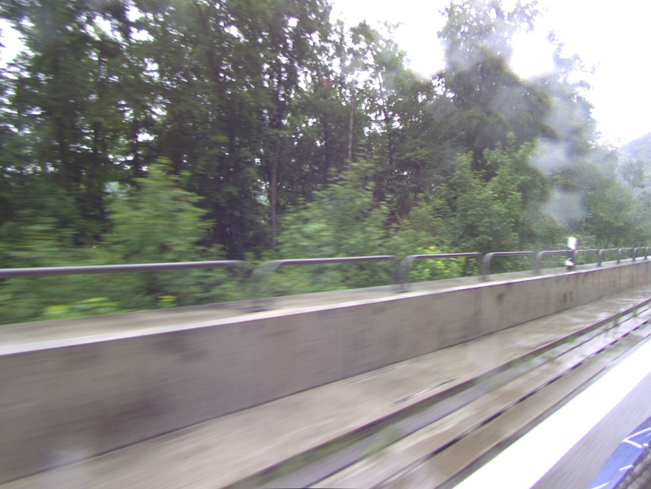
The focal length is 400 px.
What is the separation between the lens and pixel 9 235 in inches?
503

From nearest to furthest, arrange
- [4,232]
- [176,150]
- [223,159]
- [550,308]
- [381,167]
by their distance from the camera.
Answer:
[550,308], [4,232], [223,159], [176,150], [381,167]

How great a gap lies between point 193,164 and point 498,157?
45.0ft

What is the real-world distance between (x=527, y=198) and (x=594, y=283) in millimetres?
10558

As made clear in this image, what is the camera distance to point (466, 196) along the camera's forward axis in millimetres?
15384

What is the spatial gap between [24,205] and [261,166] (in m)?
11.5

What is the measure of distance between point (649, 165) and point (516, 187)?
98.2 feet

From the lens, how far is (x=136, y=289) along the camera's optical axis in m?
9.57

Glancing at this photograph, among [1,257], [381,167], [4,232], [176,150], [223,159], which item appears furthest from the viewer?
[381,167]

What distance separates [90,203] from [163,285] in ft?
39.3

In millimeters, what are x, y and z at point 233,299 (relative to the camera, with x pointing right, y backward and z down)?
(-2464, -10698, 1410)

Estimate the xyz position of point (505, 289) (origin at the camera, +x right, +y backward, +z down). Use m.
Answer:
(2.66, -6.09, 0.65)

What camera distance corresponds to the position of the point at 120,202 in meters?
8.56

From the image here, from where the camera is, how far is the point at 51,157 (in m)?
17.0

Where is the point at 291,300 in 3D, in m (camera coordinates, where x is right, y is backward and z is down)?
(-0.68, -8.02, 1.07)

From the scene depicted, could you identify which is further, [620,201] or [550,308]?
[620,201]

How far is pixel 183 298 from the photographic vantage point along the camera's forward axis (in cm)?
803

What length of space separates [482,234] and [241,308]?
30.5ft

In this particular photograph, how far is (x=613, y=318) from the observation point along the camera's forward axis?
7.05 m

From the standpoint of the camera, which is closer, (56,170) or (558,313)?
(558,313)

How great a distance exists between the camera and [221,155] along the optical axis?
18570 millimetres

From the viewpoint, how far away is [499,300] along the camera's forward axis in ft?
19.5

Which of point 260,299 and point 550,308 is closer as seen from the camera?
point 550,308
